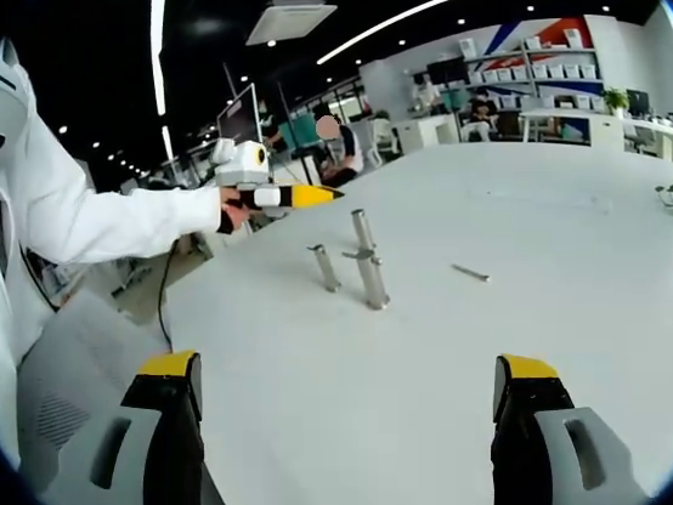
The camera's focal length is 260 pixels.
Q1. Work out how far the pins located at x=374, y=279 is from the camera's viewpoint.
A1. 0.255 m

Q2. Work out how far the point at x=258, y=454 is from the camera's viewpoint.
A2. 0.151 m

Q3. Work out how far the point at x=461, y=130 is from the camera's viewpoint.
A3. 3.537 m

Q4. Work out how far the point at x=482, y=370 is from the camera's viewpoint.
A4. 0.162 m

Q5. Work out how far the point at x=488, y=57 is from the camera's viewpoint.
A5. 3.248 m

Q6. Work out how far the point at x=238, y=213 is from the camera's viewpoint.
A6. 0.358 m

